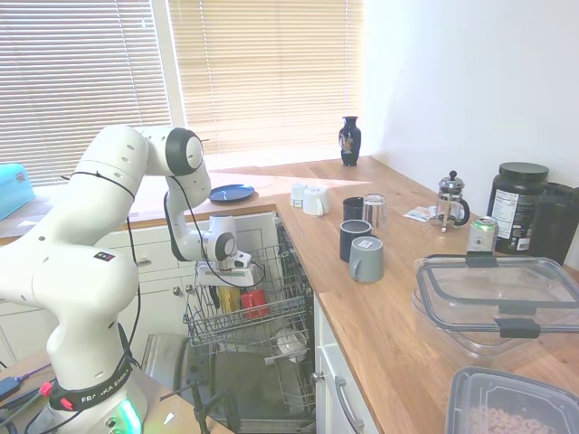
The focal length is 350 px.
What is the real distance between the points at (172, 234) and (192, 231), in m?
0.068
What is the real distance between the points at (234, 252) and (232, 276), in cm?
8.5
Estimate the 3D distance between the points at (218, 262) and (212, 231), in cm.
13.7
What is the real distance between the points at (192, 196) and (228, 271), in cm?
37.7
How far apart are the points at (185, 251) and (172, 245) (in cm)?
4.5
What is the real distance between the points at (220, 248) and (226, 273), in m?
0.181
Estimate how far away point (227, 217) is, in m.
1.133
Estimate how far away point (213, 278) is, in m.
1.214
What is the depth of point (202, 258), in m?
1.068
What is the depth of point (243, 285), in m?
1.210
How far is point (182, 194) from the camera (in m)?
0.905
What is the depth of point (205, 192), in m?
0.923
